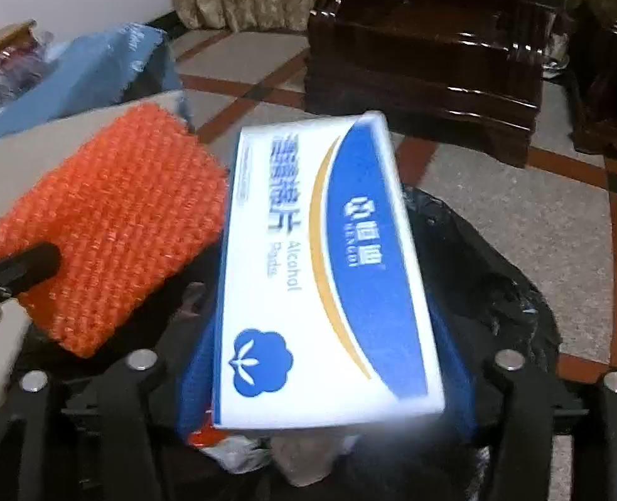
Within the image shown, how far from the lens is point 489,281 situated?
21.7cm

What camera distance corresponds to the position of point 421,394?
0.081 metres

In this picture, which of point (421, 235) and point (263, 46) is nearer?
point (421, 235)

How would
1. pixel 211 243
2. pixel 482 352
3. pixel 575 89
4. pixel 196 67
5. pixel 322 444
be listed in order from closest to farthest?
1. pixel 482 352
2. pixel 211 243
3. pixel 322 444
4. pixel 575 89
5. pixel 196 67

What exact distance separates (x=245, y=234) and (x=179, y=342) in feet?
0.122

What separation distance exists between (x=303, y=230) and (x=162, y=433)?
6.5cm

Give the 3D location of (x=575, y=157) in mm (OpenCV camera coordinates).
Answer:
(894, -282, 1035)

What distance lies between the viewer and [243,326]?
94mm

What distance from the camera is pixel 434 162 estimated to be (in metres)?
1.087

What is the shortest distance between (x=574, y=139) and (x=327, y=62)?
91.4 centimetres

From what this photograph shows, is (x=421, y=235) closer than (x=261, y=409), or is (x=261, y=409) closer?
(x=261, y=409)

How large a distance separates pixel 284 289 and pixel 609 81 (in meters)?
1.311

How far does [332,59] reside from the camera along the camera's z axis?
44.56 inches

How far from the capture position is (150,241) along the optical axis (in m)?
0.189

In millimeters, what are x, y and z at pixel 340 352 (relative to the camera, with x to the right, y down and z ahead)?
(7, 24, 89)

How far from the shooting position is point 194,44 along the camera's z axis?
6.609 feet

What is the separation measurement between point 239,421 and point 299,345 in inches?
0.92

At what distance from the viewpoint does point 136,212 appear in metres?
0.185

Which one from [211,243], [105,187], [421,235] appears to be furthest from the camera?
[421,235]

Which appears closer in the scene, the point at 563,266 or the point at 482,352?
the point at 482,352

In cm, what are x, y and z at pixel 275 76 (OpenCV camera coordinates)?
(-15.2, -76.6, 158.2)

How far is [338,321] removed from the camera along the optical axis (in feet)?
0.304

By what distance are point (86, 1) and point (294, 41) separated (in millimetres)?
1269
